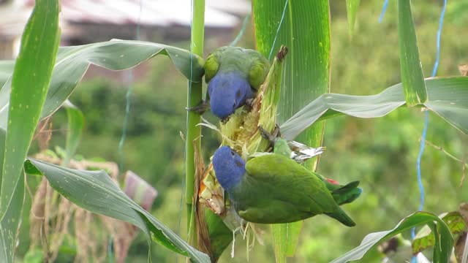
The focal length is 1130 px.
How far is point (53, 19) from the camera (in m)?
1.365
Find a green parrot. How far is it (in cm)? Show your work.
Location: (274, 188)
Edges: (213, 166), (355, 223)
Span in pixels = sqrt((355 - 213)^2 + (223 - 166)^2) = 153 px
Real span: about 22.5 cm
Distance from the camera = focal length * real span / span in pixels = 1130 * 22.5 / 153 = 166.2 cm
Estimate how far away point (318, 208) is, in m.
1.650
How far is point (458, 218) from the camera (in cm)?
188.5
